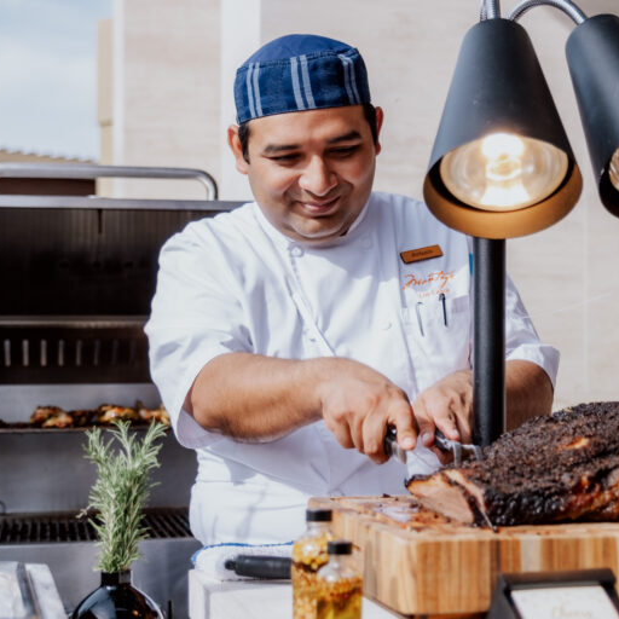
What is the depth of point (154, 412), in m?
3.057
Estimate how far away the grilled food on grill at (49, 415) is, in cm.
297.7
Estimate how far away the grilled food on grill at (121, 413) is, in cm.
303.3
